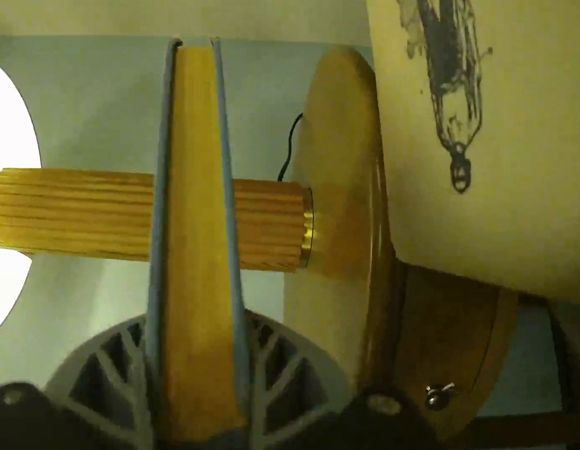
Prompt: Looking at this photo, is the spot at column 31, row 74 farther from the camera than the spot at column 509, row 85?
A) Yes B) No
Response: A)

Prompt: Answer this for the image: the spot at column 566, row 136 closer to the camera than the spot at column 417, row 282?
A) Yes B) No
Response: A)

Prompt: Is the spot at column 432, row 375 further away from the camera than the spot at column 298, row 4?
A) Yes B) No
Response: B)

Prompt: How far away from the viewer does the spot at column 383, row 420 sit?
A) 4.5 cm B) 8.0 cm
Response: B)

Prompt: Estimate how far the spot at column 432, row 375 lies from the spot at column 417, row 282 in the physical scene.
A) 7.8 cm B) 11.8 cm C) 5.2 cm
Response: A)

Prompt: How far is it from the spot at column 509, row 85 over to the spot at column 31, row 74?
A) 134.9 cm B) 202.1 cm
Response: A)

